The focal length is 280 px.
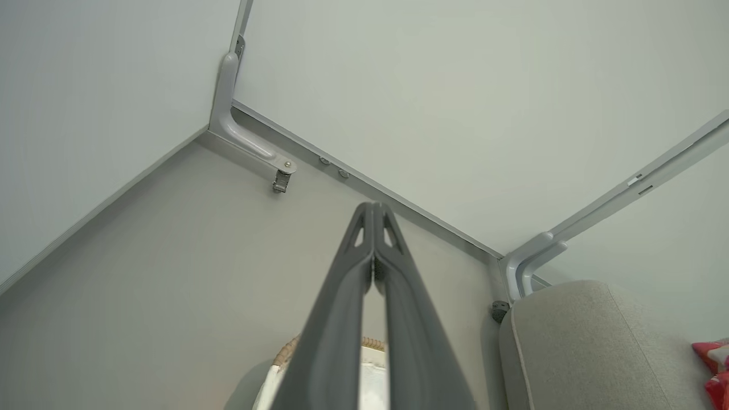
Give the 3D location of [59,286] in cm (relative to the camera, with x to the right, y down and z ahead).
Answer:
(-45.7, 10.4, 38.6)

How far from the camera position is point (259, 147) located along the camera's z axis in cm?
65.9

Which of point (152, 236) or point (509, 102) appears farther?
point (509, 102)

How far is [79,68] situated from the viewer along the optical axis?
26.1cm

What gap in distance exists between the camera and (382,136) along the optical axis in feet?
2.389

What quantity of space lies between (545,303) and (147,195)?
2.936 feet

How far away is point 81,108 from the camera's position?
0.288 metres

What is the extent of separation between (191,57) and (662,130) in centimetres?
97.3

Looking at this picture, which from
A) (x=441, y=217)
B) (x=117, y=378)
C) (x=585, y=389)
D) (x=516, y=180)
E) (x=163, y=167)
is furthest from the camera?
(x=441, y=217)

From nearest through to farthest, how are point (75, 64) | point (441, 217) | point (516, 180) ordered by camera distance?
1. point (75, 64)
2. point (516, 180)
3. point (441, 217)

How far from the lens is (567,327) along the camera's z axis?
0.558m

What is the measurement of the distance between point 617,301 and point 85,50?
901mm

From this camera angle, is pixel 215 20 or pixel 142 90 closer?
pixel 142 90

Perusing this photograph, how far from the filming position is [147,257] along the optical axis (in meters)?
0.476

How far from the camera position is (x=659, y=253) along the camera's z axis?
809mm

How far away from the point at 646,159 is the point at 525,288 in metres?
0.471

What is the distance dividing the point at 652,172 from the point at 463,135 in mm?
487

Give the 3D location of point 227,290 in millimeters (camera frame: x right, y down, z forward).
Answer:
(-258, 136, 513)

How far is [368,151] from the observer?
0.764 meters

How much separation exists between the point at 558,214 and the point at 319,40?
2.572ft

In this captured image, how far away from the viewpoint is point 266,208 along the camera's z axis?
67.2 cm

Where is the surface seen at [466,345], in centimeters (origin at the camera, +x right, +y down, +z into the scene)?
(26.1, 33.3, 71.2)

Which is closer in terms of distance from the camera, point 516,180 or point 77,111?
point 77,111
